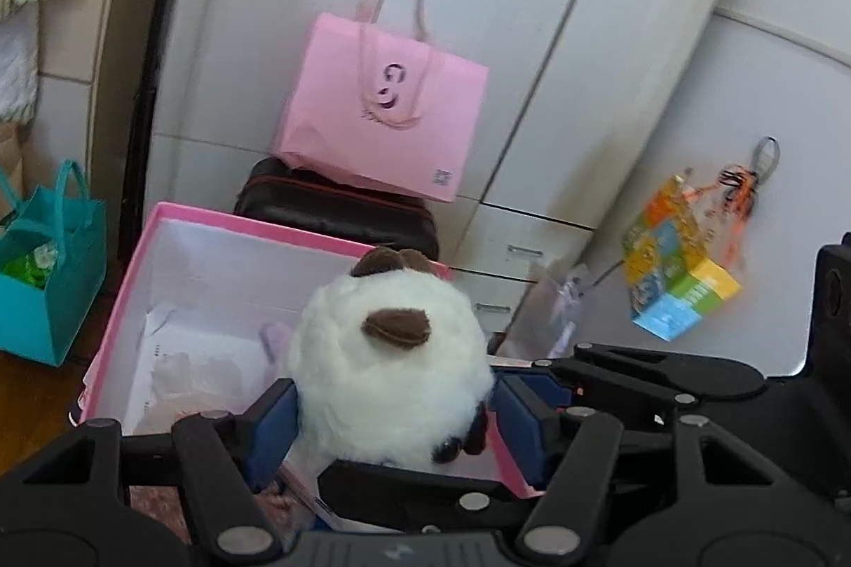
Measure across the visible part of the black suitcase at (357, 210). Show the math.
True size ≈ 34.5 cm
Endpoints: (245, 184), (435, 228)
Size in pixels = √((435 - 245)² + (228 - 184)²) = 195 px
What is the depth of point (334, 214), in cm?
85.9
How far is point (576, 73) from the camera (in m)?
0.98
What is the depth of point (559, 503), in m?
0.07
